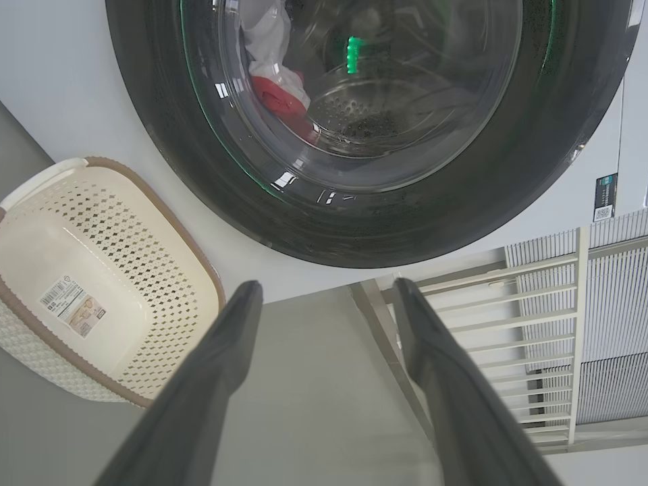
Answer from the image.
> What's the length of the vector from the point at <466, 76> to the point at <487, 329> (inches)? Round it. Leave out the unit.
67
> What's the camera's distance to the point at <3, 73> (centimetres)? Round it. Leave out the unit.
40
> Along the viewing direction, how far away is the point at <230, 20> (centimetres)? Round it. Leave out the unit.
38
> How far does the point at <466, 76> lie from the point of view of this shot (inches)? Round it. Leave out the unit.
15
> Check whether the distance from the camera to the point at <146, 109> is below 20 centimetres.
no
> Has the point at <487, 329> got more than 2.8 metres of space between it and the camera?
no
